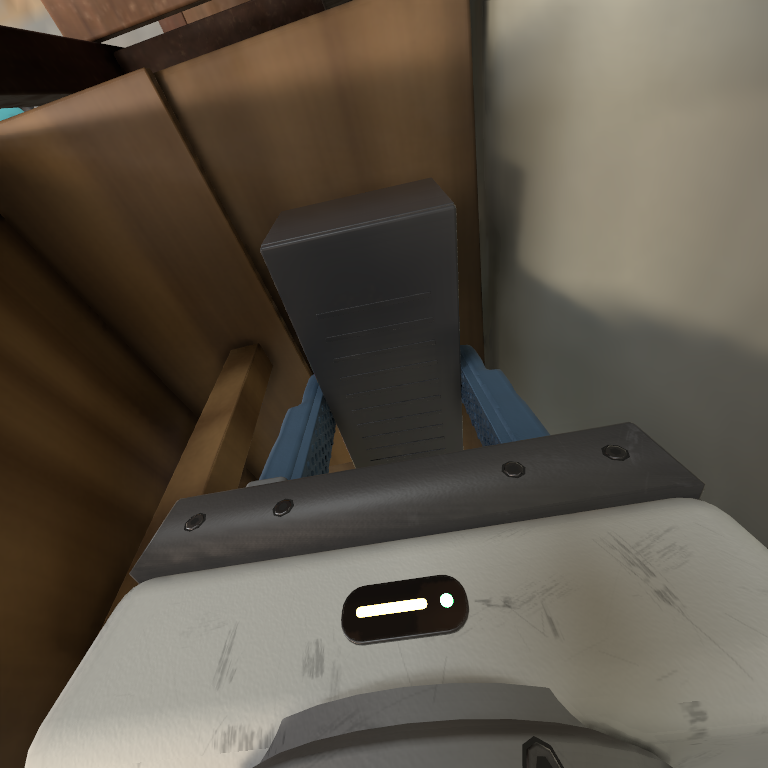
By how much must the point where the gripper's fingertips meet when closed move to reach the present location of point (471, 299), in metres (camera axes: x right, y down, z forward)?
(0.050, -0.049, 0.040)

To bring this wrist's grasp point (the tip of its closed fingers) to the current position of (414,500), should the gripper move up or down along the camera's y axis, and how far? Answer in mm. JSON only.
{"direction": "down", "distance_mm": 28}

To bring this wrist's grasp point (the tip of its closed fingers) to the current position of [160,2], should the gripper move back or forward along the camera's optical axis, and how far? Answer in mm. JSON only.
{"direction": "forward", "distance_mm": 194}

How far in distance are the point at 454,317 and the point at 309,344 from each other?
5.4 cm

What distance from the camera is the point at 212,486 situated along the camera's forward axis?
136mm

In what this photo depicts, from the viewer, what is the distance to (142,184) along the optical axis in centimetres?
14.7

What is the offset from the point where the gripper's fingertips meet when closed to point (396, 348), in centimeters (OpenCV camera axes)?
(0.0, -1.0, -3.9)

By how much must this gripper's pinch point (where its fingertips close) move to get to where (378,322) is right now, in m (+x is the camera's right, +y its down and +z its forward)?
(-0.006, -0.018, -0.047)

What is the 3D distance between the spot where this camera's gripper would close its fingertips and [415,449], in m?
0.040

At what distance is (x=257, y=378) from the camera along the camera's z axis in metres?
0.195

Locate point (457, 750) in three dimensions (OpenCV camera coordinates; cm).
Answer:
(0.7, 3.4, 3.1)

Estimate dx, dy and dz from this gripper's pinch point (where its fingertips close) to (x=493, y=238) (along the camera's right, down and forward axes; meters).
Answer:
(0.059, -0.081, 0.025)

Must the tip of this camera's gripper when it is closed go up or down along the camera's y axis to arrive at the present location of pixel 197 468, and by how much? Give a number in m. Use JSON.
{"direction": "down", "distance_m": 0.040}

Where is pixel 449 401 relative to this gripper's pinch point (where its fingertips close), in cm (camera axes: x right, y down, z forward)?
(2.5, 1.2, -1.7)

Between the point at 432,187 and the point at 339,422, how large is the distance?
0.332 ft

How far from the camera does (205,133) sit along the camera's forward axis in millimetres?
141

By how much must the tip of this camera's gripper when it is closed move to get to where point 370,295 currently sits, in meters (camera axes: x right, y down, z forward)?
(-0.009, -0.026, -0.054)

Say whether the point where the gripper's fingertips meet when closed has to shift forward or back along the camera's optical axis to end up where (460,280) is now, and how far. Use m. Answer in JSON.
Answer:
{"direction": "forward", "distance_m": 0.031}

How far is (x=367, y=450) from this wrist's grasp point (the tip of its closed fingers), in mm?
40

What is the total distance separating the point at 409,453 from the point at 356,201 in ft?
0.387
